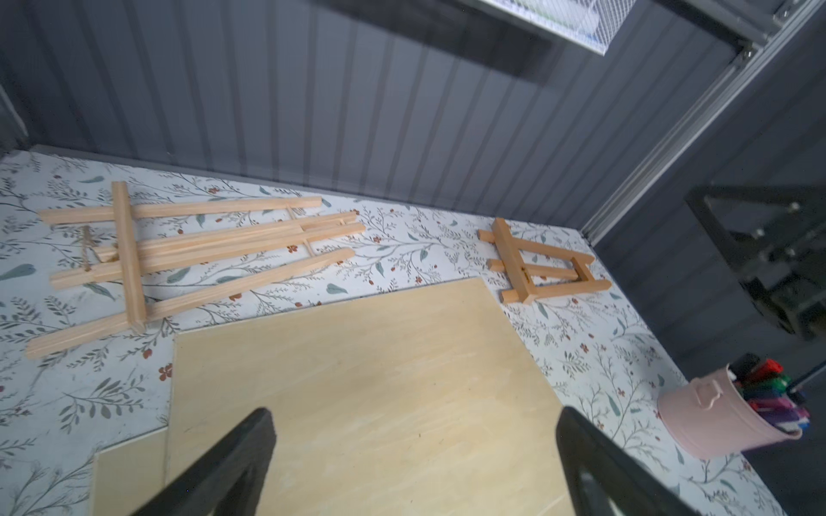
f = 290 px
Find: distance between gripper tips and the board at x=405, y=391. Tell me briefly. Estimated at 29 cm.
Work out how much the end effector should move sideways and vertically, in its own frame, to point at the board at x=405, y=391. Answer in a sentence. It's 1 cm to the left and 22 cm down.
